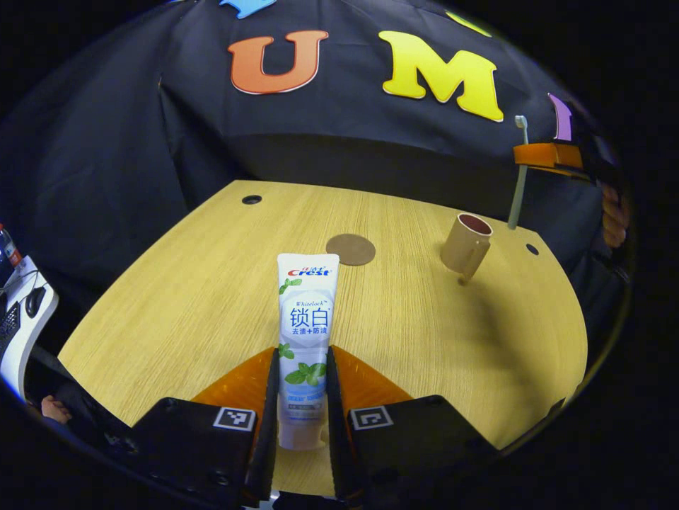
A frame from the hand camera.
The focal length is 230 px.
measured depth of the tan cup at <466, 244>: 35.6 cm
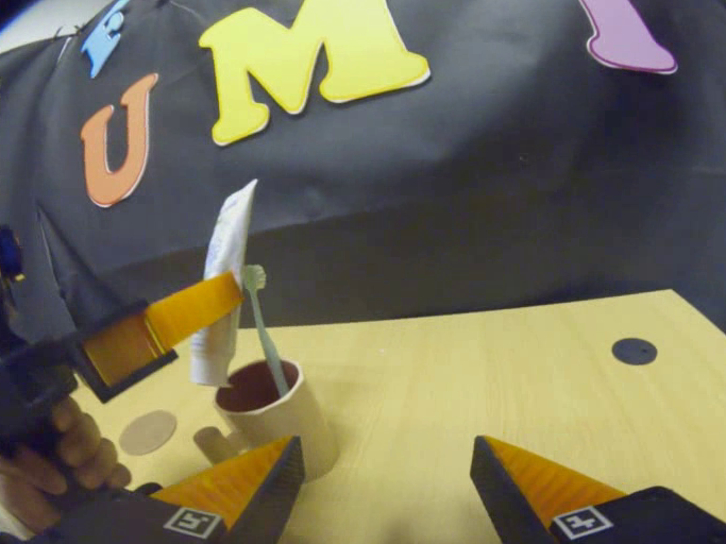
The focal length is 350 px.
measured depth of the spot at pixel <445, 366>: 34.2 cm
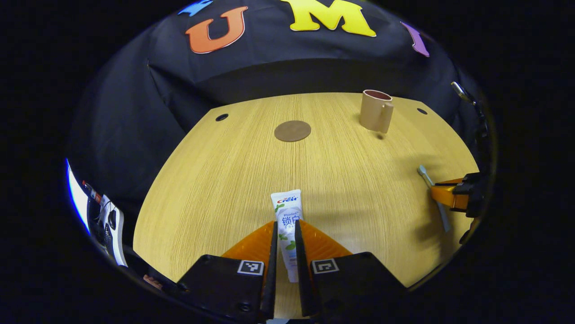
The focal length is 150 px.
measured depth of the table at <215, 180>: 28.2 cm
